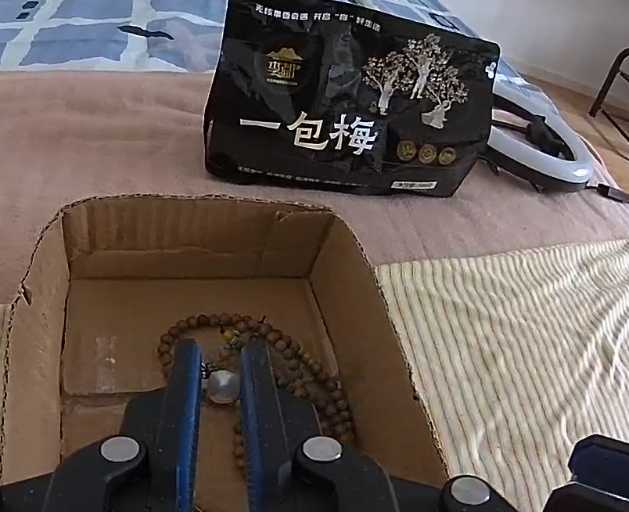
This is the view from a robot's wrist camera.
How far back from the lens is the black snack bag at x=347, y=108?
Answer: 36.2 centimetres
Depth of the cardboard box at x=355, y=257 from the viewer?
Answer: 26.9 centimetres
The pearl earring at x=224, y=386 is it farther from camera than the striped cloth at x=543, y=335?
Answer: no
